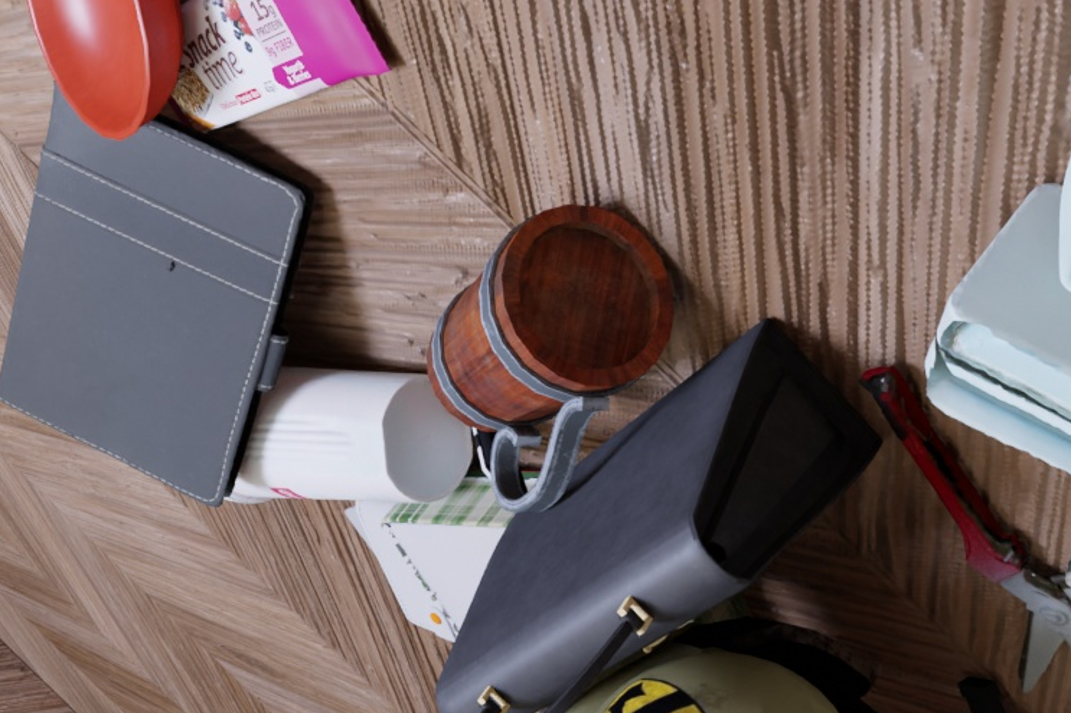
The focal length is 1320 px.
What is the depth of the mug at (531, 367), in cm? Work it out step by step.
Edges: (653, 243), (488, 478)
True size ~ 12.8 cm
Size in pixels = sqrt((653 - 488)**2 + (478 - 243)**2) = 287 px
Distance = focal length * true size / size in pixels = 1320 * 12.8 / 287 = 58.9 cm
